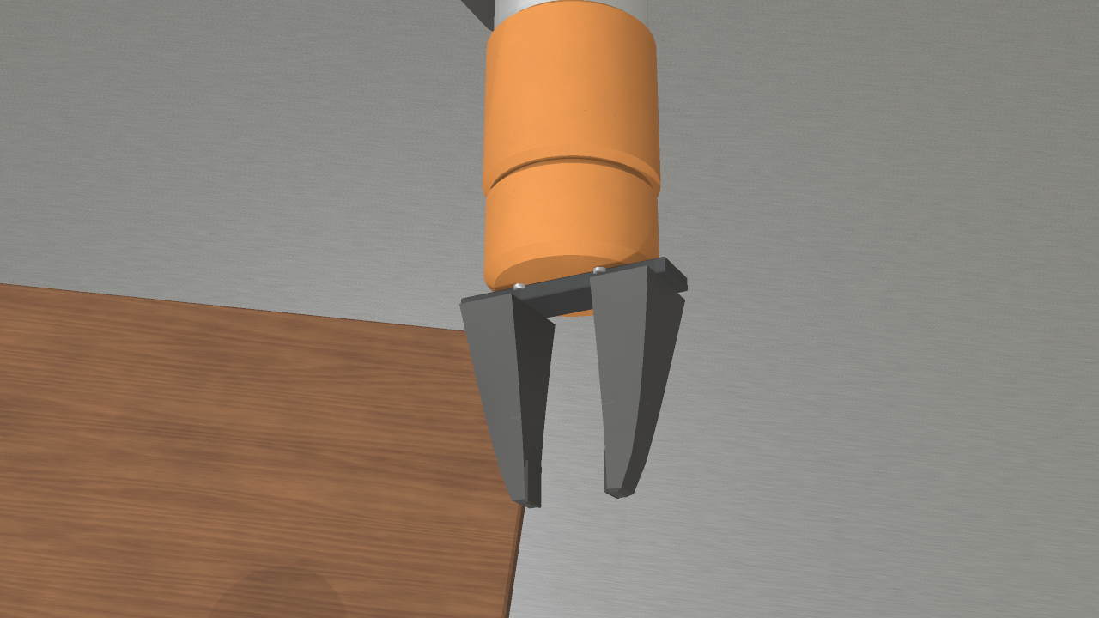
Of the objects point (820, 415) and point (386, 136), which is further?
point (386, 136)

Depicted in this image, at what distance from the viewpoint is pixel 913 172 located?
1710mm

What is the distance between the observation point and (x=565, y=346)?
1.57m

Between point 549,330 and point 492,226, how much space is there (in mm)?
50

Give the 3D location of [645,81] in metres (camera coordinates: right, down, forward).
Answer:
(0.038, -0.090, 0.485)

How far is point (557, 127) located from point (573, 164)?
0.053 ft

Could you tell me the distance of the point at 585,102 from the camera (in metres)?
0.46

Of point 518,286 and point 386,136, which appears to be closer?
point 518,286

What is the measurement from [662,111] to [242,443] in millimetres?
1101

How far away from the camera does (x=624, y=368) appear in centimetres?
43.7

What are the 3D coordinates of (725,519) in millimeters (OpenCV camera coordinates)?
(206, 246, 1438)

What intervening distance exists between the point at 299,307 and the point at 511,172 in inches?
46.25

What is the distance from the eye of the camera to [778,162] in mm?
1723

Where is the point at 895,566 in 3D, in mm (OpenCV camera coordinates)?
(394, 293, 1405)

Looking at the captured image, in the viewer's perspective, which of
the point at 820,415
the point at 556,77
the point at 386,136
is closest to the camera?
the point at 556,77

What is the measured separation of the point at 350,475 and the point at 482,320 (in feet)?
1.17

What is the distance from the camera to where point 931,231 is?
1656 millimetres

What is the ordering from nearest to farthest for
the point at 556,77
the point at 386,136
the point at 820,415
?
the point at 556,77, the point at 820,415, the point at 386,136

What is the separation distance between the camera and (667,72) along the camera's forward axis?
181.6 cm

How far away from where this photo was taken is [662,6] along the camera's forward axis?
1.89 meters

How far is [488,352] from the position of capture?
46.4cm

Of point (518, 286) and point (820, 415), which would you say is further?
point (820, 415)

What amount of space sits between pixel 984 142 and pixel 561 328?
2.200 feet
